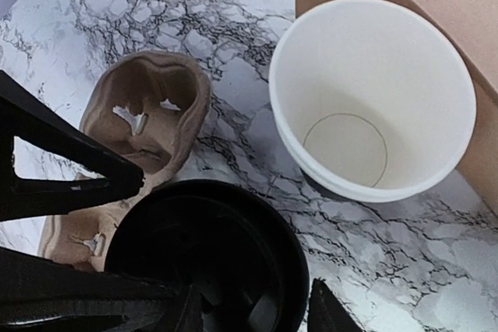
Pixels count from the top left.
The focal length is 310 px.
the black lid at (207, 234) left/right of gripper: left
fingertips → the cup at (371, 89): 6 inches
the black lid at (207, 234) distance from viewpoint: 4 inches
